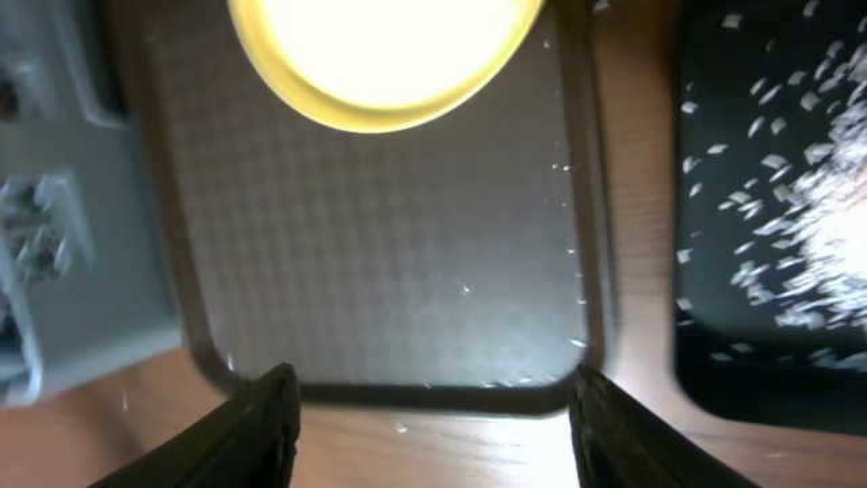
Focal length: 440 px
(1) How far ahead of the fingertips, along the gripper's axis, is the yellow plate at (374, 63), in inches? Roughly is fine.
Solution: 8
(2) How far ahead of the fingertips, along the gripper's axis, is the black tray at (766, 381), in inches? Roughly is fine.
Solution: 4
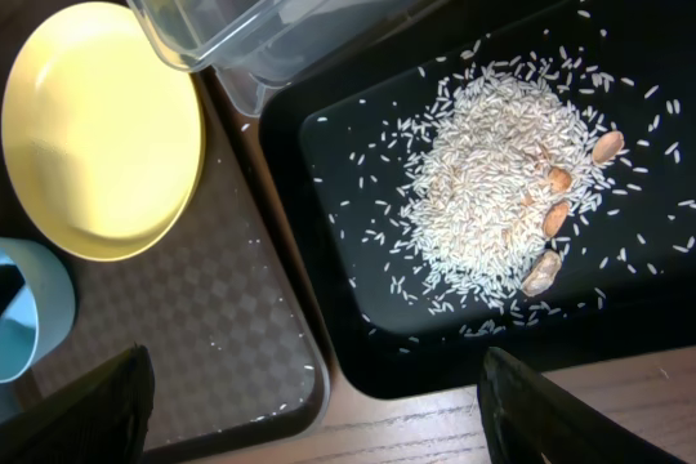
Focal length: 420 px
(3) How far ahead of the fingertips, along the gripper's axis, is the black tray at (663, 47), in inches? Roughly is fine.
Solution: 6
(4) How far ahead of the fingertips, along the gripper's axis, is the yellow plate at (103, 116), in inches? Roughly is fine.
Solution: 10
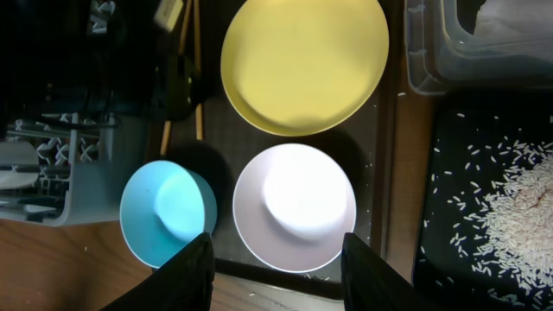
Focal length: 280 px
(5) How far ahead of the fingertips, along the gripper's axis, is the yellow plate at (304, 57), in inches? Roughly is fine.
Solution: 10
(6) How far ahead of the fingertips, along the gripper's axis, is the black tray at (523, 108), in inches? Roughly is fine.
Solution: 7
